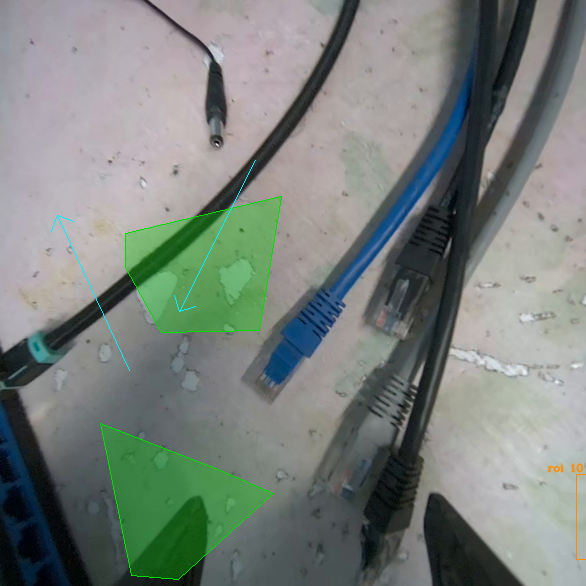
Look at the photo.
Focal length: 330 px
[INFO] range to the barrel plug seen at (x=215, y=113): 13 cm
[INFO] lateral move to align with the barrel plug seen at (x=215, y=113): left 4 cm
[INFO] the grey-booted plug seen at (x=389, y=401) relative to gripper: right 3 cm, up 2 cm and forward 2 cm
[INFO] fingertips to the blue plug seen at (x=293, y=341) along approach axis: 4 cm
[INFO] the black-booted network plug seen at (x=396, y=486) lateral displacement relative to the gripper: right 3 cm
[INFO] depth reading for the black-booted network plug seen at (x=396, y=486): 10 cm
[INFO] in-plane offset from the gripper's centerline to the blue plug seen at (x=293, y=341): left 1 cm and up 3 cm
